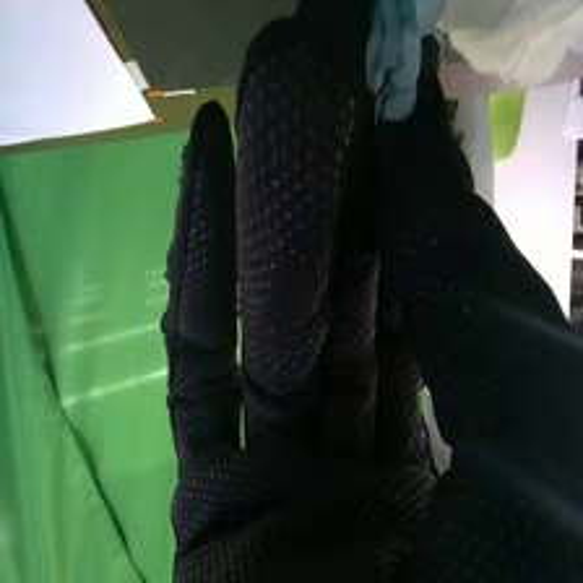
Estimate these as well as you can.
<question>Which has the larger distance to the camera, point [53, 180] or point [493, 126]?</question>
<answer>Point [493, 126]</answer>
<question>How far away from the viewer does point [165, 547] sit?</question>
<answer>126.9 centimetres</answer>
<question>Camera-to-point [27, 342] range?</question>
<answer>105.3 centimetres</answer>
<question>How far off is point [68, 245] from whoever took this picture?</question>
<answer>105.7 centimetres</answer>
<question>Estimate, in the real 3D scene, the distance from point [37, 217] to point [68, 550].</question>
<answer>74.5 centimetres</answer>
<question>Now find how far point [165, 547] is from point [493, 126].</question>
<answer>278.1 centimetres</answer>
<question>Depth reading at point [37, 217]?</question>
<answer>103.5 centimetres</answer>
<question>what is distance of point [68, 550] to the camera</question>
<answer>116.9 centimetres</answer>
